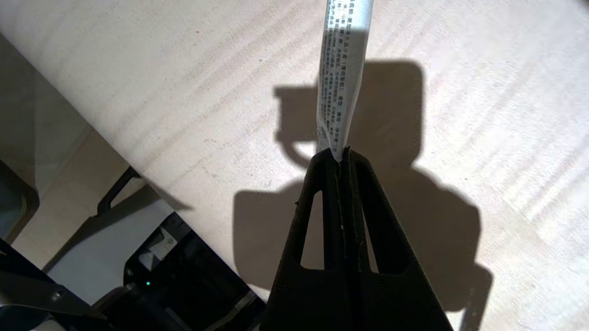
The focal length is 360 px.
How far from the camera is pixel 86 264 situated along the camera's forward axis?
0.788 metres

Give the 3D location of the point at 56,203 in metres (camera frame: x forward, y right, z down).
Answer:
(1.094, -0.711, 0.114)

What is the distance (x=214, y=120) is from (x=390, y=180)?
0.088m

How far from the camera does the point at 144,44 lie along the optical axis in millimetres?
179

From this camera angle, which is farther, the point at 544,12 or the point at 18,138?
the point at 18,138

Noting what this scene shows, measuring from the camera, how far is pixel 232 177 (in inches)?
7.03

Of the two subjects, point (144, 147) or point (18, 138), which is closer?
point (144, 147)

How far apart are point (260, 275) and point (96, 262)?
74.3 cm

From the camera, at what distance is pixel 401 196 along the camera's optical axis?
0.167m

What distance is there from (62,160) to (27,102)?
0.652 feet

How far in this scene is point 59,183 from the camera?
1.087 metres

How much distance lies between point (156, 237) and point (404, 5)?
77.1cm

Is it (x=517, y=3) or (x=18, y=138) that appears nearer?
(x=517, y=3)

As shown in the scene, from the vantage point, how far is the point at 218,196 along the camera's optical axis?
0.595 ft

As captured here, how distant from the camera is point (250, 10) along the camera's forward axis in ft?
0.553

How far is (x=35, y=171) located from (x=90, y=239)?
19.17 inches

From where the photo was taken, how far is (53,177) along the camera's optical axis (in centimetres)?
108.9

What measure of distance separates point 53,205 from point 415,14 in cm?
123.1

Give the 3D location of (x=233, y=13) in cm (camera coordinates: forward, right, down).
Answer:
(17.0, -2.8, -7.1)

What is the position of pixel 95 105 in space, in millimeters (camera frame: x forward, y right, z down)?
(189, -102, -31)

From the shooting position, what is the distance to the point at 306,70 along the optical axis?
6.58 inches
